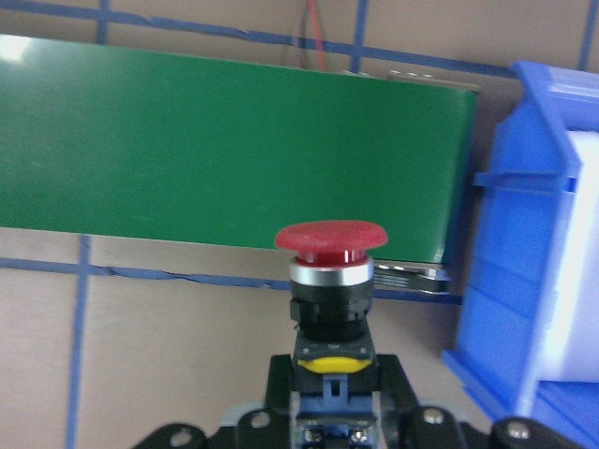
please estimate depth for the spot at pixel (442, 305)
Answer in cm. About 46.4 centimetres.
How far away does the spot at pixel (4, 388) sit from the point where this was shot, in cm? About 43.3 centimetres.
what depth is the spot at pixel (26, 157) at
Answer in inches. About 13.5 inches.
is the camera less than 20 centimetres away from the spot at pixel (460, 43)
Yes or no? No.
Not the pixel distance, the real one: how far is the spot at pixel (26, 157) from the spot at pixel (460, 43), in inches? About 15.9 inches.
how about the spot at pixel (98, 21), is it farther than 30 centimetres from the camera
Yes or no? Yes.
